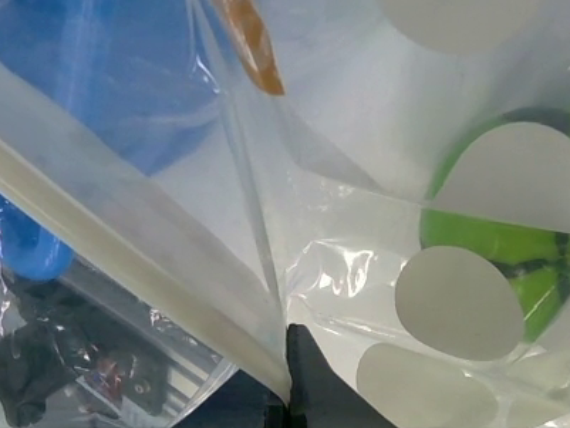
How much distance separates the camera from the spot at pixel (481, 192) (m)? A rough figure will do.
0.25 m
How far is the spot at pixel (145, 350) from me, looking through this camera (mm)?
466 mm
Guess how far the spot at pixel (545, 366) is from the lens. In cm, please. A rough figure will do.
26 cm
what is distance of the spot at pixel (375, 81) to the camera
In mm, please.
291 mm
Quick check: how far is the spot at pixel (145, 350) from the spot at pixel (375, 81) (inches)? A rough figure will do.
12 in
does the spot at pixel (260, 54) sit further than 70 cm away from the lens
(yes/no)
no
